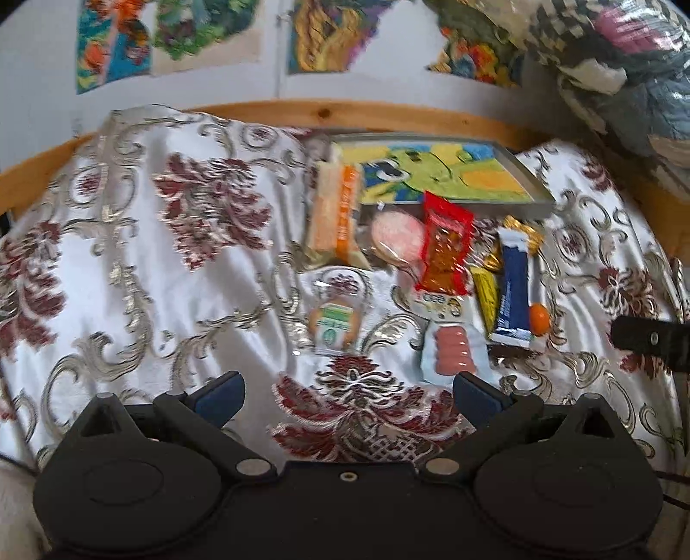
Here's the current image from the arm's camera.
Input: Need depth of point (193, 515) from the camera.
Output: 4 centimeters.
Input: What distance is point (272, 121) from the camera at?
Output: 54 centimeters.
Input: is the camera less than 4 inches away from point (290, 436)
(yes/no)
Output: No.
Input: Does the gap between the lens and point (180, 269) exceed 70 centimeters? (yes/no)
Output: No.
